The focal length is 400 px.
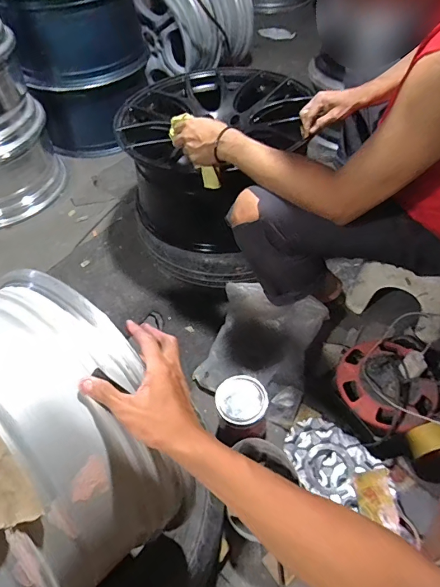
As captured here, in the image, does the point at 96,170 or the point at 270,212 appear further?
the point at 96,170

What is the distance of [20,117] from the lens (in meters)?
1.275

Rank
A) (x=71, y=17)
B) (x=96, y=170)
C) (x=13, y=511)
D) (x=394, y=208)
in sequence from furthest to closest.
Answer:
1. (x=96, y=170)
2. (x=71, y=17)
3. (x=394, y=208)
4. (x=13, y=511)

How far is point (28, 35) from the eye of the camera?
127.9 cm

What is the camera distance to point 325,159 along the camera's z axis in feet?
4.650

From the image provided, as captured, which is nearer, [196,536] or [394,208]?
[196,536]

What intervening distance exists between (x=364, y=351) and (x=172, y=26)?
1.398m

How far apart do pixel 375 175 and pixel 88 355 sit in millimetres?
471

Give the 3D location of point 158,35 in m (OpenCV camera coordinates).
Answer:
(-0.239, -1.006, 1.571)

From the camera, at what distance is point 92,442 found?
0.440 metres

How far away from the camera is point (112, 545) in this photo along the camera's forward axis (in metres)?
0.471

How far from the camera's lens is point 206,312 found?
124.7 centimetres

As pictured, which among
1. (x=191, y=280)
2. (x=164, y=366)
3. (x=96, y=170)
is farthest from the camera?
(x=96, y=170)

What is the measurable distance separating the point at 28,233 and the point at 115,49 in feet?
2.219

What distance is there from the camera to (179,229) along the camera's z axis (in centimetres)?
105.2

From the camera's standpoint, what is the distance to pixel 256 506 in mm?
379

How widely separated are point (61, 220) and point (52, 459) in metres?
1.085

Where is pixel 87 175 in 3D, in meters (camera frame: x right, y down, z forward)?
(-0.480, -0.430, 1.461)

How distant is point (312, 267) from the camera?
88.4 cm

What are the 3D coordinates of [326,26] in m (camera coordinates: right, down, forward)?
(0.313, -0.788, 1.189)

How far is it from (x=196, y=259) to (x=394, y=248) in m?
0.478

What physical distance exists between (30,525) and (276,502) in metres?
0.232
